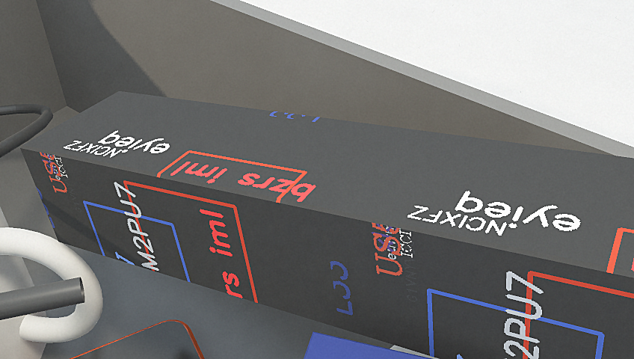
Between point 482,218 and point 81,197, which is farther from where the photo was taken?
point 81,197

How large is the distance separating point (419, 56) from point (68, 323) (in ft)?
1.058

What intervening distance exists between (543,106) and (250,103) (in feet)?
0.749

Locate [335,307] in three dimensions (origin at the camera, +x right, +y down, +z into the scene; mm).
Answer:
(5, 34, 170)

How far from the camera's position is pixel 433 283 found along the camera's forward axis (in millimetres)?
148

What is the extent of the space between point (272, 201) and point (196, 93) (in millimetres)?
175

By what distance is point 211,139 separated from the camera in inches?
7.65

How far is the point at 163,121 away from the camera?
0.690ft

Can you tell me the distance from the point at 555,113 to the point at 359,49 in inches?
9.00

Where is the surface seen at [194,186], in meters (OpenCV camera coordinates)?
(-0.034, 0.002, 0.174)

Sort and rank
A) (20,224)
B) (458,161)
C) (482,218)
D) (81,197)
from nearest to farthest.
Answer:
(482,218), (458,161), (81,197), (20,224)

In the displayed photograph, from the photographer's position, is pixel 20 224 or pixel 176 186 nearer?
pixel 176 186

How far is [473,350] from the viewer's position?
152mm

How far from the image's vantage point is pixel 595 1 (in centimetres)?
55.3

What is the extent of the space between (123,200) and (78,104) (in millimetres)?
237

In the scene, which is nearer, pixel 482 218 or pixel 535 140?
pixel 482 218

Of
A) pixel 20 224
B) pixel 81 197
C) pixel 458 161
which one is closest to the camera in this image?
pixel 458 161

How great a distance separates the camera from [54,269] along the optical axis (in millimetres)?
227

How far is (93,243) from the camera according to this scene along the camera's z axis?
0.216m

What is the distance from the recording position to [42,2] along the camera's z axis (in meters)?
0.364

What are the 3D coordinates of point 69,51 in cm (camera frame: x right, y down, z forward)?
(-14.7, -7.5, 37.6)

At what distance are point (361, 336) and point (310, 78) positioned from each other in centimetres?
11.7

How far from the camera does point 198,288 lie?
306 millimetres
